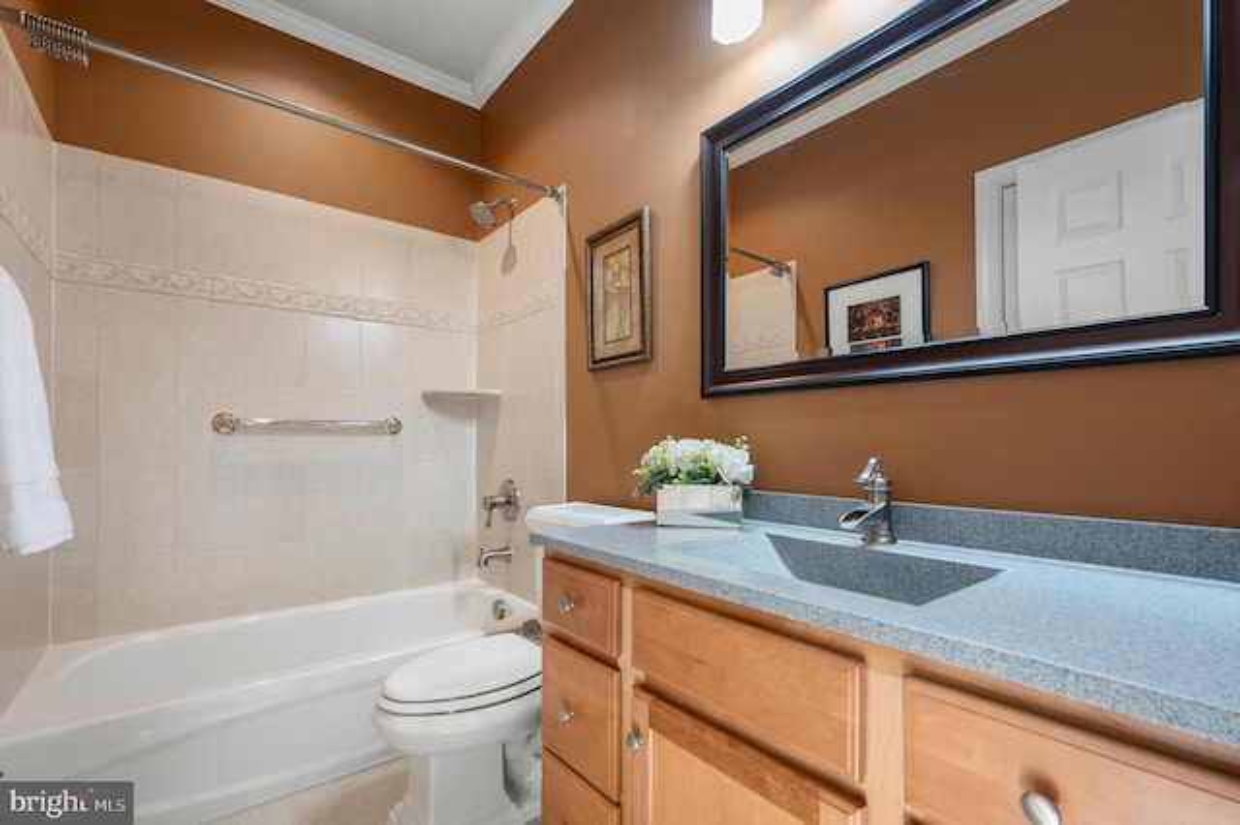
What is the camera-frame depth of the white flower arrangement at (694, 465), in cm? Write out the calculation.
Edges: (633, 470), (755, 465)
Real size across the line of sight ≈ 28.3 cm
Size in the image = √((755 - 633)² + (470 - 465)²) = 122 px
Focal length ≈ 550 px
Depth = focal length · real size / size in the image = 550 · 28.3 / 122 = 127.6 cm
